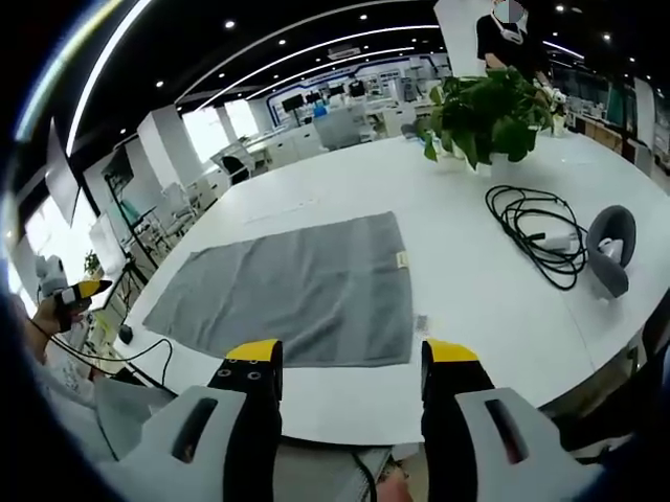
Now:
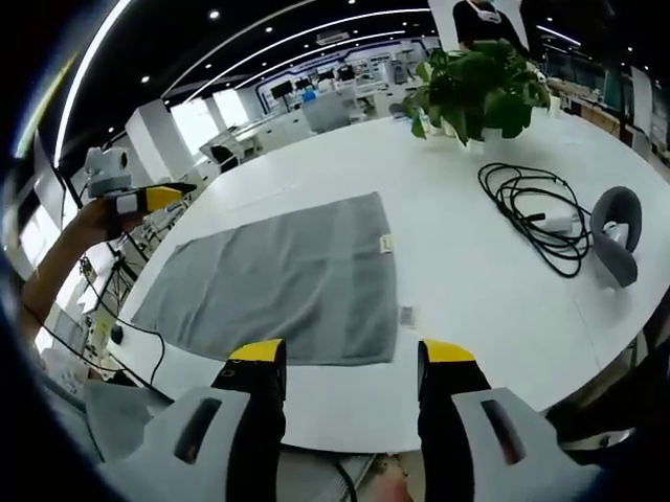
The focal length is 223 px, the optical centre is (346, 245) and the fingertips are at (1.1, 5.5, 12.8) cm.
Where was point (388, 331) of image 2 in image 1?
[405, 336]
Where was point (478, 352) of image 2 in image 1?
[484, 356]
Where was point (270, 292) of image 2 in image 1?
[293, 301]
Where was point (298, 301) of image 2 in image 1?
[321, 310]
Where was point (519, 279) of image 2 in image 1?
[520, 292]
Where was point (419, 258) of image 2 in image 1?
[432, 273]
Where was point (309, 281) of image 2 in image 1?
[331, 292]
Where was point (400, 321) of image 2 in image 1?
[416, 328]
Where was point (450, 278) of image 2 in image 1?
[460, 291]
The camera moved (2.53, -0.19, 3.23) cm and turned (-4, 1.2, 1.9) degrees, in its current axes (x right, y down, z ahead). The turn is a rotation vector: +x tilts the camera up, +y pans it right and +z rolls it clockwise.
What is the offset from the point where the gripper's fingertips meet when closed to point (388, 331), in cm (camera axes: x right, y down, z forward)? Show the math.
Match in image 1: (405, 336)
Lens distortion: too large to triangulate
Estimated depth ≈ 24.0 cm
Right of the camera ≈ 4.8 cm
Down from the camera ≈ 9.9 cm
Offset = (right, down, depth) - fingertips = (4.8, 9.9, 24.0) - (1.1, 5.5, 12.8) = (3.7, 4.4, 11.2) cm
Between the fingers? no
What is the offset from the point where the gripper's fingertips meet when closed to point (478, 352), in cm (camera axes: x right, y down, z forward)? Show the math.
Match in image 1: (484, 356)
Lens distortion: too large to triangulate
Estimated depth ≈ 18.5 cm
Right of the camera ≈ 13.9 cm
Down from the camera ≈ 11.3 cm
Offset = (right, down, depth) - fingertips = (13.9, 11.3, 18.5) - (1.1, 5.5, 12.8) = (12.8, 5.8, 5.7) cm
Between the fingers? no
